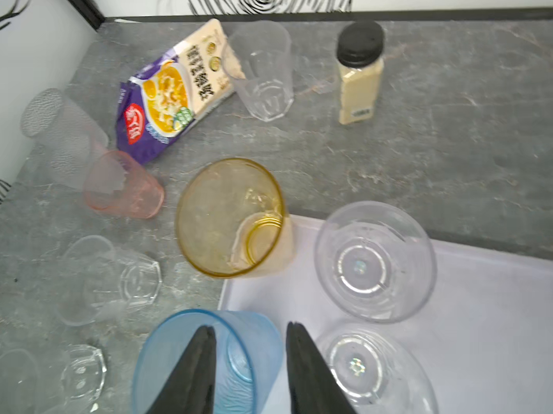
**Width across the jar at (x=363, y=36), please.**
roughly 4.0 centimeters

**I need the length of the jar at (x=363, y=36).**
roughly 10.3 centimeters

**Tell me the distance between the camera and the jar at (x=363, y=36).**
roughly 24.4 centimeters

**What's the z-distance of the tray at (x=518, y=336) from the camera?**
roughly 22.3 centimeters

